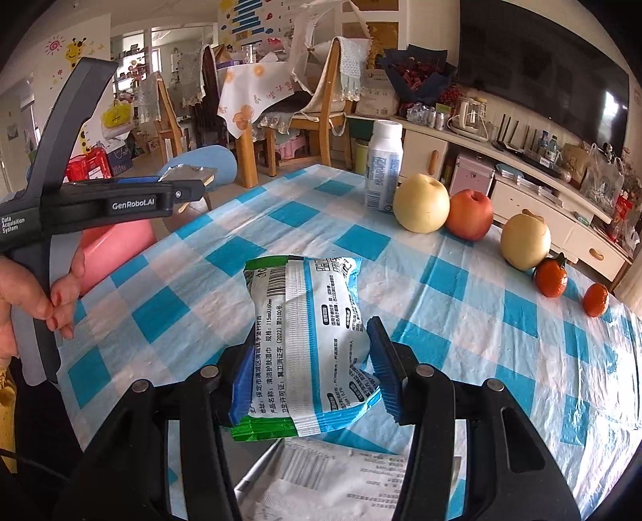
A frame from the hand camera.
Prompt: What's the depth to the spot at pixel (203, 242)? I need it in m. Use a full sentence.
Response: The camera is separated from the spot at pixel (203, 242) by 0.298 m.

Prompt: Depth check: which is nearer the camera, the spot at pixel (489, 222) or the spot at pixel (306, 133)? Use a full sentence.
Response: In the comparison between the spot at pixel (489, 222) and the spot at pixel (306, 133), the closer to the camera is the spot at pixel (489, 222).

Prompt: How far from the camera would you say the spot at pixel (280, 282) is? I need it in m. Use a full sentence.
Response: As far as I can tell, the spot at pixel (280, 282) is 0.118 m from the camera.

Prompt: Can you tell how far the spot at pixel (438, 384) is from the camera? I need it in m. Use a full sentence.
Response: From the lens, the spot at pixel (438, 384) is about 0.065 m away.

Prompt: The spot at pixel (231, 362) is less than 0.038 m from camera, true?
Response: No.

Prompt: how far the spot at pixel (231, 362) from the spot at pixel (489, 222)
I need it in m. Reply in plain English.
Response: Straight-line distance, the spot at pixel (231, 362) to the spot at pixel (489, 222): 0.351 m.

Prompt: Any idea how far the spot at pixel (241, 396) is from the spot at pixel (203, 242)? I need it in m. Use a full sentence.
Response: Between the spot at pixel (241, 396) and the spot at pixel (203, 242), the distance is 0.266 m.

